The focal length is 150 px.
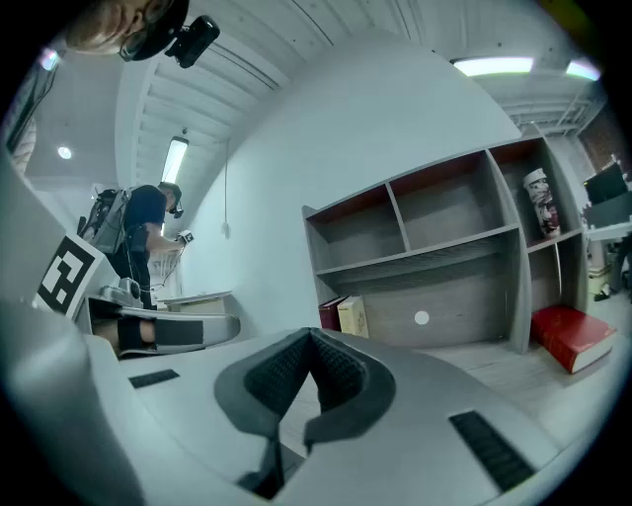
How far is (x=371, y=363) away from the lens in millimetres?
62

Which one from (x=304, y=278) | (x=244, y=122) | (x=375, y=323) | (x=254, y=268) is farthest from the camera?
(x=244, y=122)

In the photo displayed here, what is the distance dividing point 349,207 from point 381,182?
5.76 inches

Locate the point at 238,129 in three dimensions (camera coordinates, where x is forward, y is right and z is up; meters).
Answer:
(1.269, -0.857, 1.377)

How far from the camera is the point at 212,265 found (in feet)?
4.663

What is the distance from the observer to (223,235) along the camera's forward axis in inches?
49.55

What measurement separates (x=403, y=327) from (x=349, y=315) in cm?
23.0

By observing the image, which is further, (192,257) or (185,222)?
(185,222)

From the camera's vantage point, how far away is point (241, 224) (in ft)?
3.508

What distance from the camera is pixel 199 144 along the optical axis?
4.208 feet

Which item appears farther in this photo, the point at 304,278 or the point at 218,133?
the point at 218,133

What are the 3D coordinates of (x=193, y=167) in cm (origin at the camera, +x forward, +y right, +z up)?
(156.4, -171.1, 120.2)

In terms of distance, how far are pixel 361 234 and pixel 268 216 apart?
0.594 m

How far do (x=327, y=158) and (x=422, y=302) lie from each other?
0.725 m

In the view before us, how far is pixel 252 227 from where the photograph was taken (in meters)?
0.977

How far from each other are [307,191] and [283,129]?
0.577m

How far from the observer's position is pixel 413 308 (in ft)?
1.430

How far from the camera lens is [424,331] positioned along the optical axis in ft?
1.332

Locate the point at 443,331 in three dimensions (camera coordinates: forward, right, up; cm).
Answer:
(36.6, 42.2, -25.7)

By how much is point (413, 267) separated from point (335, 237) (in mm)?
315

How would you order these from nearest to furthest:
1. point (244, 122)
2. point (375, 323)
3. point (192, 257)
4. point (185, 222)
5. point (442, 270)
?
point (442, 270) → point (375, 323) → point (244, 122) → point (192, 257) → point (185, 222)

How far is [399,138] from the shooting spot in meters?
0.456

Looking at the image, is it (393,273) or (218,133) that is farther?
(218,133)
